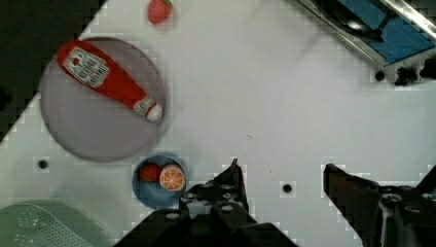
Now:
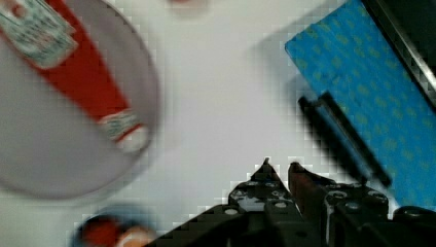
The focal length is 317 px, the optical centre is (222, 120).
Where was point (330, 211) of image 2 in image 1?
on the gripper
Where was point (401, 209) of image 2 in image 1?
on the gripper
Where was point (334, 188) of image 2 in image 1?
on the gripper
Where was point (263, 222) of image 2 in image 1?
on the gripper
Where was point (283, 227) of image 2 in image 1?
on the gripper
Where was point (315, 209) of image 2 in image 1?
on the gripper
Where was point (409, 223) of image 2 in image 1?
on the gripper
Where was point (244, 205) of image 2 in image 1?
on the gripper
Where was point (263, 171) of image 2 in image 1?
on the gripper
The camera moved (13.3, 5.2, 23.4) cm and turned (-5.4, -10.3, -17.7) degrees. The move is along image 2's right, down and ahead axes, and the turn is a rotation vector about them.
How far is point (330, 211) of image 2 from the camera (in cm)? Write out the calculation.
Match in image 1: it moves with the camera, so can't triangulate
Depth by eye ≈ 11.8 cm
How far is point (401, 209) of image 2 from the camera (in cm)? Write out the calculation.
Match in image 1: it moves with the camera, so can't triangulate
Depth by eye ≈ 11.1 cm
